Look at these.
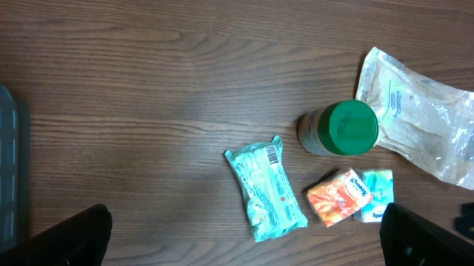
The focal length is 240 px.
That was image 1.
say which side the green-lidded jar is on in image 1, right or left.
Right.
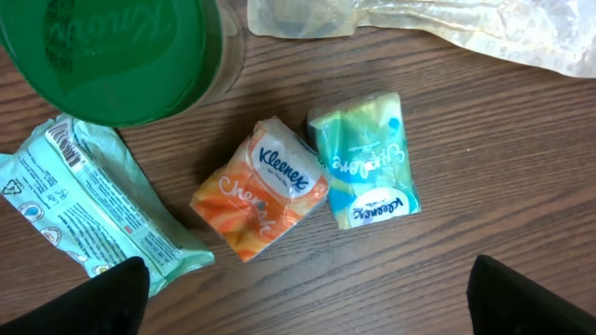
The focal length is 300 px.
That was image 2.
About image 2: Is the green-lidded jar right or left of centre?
Left.
